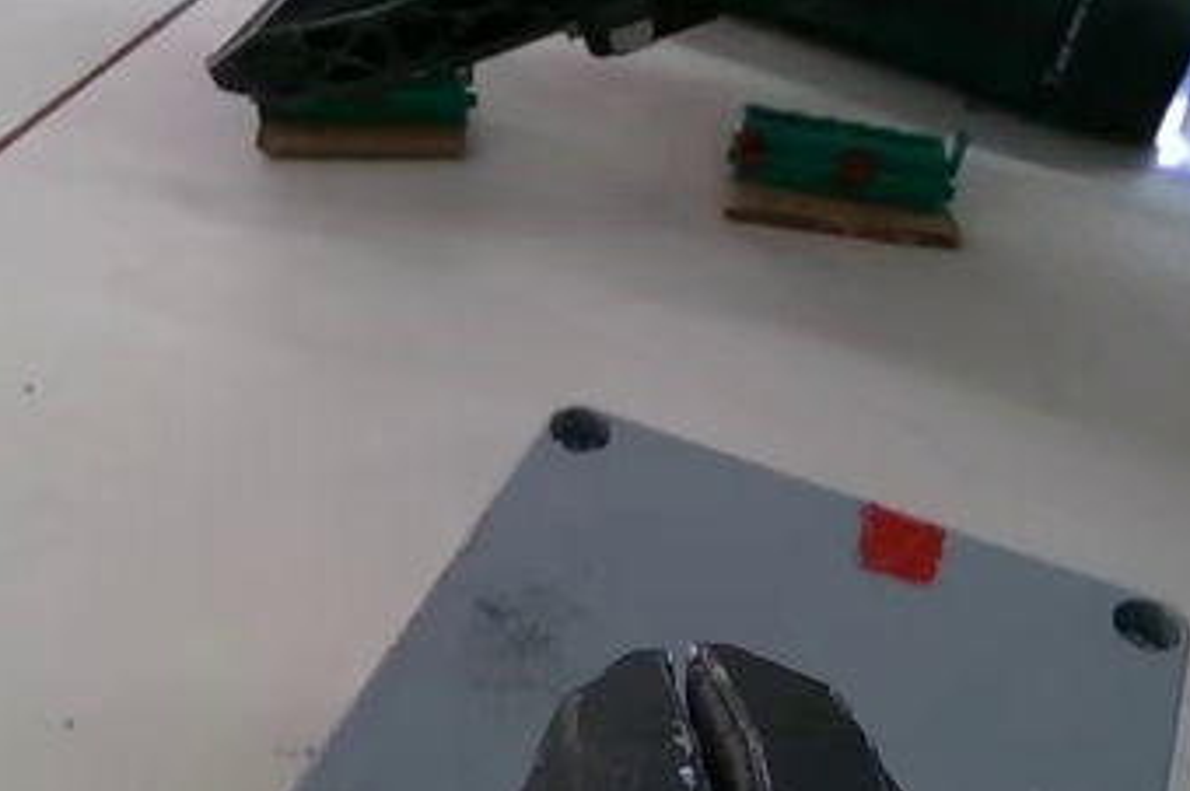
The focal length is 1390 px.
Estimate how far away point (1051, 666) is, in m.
0.147
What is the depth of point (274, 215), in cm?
28.3
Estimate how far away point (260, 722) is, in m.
0.199
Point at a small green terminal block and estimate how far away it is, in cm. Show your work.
Pixel: (803, 173)
Opposite edges: (731, 161), (953, 192)
Size in the image = sqrt((953 - 731)**2 + (192 - 161)**2) = 224 px
Actual size ~ 4.8 cm
Distance = focal length * actual size / size in the image = 1390 * 4.8 / 224 = 29.8 cm
